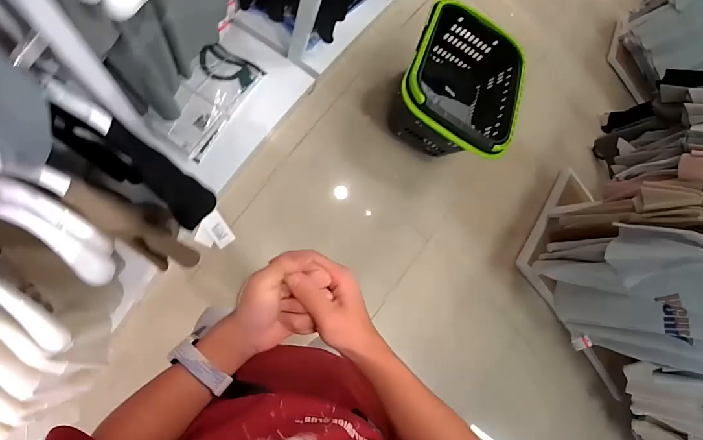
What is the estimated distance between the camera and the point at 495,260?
1648mm

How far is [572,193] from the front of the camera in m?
1.789

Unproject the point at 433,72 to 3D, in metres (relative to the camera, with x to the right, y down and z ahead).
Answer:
(0.344, -0.585, 1.482)

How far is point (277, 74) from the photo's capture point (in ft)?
4.586

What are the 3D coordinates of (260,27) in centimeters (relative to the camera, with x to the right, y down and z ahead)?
(-30.5, -75.0, 137.5)

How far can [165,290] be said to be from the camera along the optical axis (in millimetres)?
1264

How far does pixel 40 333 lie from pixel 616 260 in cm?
131.3

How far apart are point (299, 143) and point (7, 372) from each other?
120.0 cm

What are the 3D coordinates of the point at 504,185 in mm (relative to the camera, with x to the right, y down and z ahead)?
(722, -178, 1767)

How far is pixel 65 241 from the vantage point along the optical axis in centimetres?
47.6

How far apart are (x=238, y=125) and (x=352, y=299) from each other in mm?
1090

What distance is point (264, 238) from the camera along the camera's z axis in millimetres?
1385

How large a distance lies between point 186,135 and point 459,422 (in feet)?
3.905

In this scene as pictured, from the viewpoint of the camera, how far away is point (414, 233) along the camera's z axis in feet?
4.995

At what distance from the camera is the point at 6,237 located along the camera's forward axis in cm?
62.0

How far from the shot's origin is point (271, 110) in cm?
137.1
